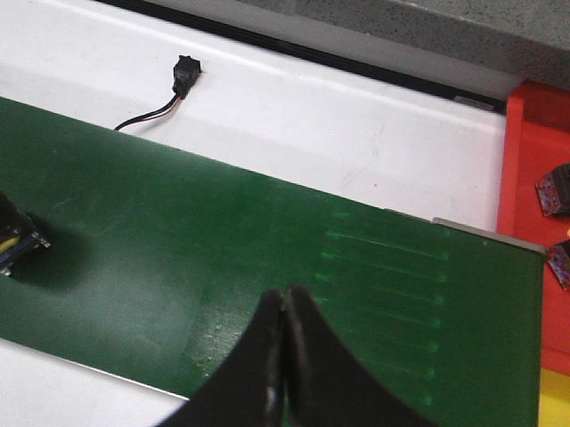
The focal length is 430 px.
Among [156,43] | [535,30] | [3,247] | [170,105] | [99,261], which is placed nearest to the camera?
[3,247]

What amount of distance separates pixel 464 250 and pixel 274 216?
126 millimetres

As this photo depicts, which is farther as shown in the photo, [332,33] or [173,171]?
[332,33]

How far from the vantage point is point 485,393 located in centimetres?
24.9

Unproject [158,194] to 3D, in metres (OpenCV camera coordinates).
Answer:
(-0.087, -0.007, 0.293)

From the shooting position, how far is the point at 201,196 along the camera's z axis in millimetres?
295

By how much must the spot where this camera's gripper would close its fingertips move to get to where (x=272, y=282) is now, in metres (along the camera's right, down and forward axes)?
(-0.011, 0.017, 0.155)

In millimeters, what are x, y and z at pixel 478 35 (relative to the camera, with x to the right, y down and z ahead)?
(151, -135, 350)

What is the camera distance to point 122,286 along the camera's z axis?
10.45 inches

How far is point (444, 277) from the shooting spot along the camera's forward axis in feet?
0.91

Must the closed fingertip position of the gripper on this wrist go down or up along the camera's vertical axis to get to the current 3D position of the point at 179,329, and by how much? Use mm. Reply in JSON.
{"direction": "down", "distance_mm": 41}

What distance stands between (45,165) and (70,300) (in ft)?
0.33

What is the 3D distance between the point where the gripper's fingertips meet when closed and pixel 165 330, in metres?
0.16

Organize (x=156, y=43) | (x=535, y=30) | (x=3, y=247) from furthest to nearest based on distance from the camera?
1. (x=156, y=43)
2. (x=535, y=30)
3. (x=3, y=247)

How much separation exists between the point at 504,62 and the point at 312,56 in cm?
17.7

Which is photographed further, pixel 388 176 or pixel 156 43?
pixel 156 43

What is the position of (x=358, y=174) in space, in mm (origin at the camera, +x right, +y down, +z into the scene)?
(63, -26, 388)

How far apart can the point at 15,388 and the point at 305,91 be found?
0.33 meters

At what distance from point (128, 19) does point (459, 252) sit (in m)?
0.40

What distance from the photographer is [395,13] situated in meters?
0.35

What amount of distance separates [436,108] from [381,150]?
0.246 ft

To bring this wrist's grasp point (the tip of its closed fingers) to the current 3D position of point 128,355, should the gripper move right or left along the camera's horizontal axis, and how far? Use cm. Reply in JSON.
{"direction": "left", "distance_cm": 9.1}

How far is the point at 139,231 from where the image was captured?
0.28 metres

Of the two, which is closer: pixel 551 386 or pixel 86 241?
pixel 86 241

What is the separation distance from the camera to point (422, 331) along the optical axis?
263 mm

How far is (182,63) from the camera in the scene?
41.6 centimetres

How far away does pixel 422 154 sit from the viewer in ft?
1.31
